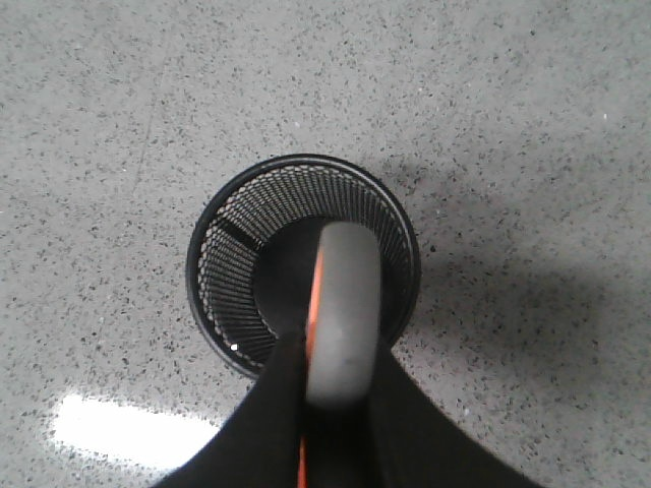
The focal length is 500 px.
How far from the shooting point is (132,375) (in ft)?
0.912

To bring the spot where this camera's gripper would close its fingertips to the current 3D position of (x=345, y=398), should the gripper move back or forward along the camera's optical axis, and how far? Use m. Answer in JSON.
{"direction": "back", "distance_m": 0.037}

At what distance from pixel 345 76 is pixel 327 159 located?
130mm

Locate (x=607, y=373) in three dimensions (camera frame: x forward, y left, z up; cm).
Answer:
(26.1, -14.4, -7.3)

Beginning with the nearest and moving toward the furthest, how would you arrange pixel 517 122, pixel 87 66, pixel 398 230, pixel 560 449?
pixel 398 230, pixel 560 449, pixel 517 122, pixel 87 66

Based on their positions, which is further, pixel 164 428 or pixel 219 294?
pixel 164 428

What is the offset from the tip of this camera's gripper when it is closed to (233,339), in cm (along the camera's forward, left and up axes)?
(8.8, 4.0, -1.2)

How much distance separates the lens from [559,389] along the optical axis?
261mm

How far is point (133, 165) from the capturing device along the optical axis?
0.993 ft

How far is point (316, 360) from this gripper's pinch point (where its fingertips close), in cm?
3.8

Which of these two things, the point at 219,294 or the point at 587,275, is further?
the point at 587,275

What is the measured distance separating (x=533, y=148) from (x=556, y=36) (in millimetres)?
73

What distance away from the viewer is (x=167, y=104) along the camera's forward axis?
310mm

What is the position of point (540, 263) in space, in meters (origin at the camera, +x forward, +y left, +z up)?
(0.274, -0.116, -0.017)

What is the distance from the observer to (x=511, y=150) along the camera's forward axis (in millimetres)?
288

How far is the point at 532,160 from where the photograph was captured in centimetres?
28.6

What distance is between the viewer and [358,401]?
0.268 ft

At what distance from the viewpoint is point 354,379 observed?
0.260 ft

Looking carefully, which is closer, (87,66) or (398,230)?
(398,230)

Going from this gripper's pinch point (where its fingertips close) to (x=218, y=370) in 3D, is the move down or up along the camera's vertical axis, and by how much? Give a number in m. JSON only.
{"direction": "down", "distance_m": 0.044}

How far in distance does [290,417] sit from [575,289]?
23.7cm

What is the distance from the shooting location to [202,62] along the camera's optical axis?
0.314 metres

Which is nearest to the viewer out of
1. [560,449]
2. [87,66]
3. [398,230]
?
[398,230]

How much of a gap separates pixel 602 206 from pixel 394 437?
25.4 cm

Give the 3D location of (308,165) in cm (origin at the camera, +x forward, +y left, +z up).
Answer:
(19.9, 0.8, 2.7)

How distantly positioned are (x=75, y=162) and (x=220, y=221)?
0.157 m

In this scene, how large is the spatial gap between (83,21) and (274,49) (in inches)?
4.99
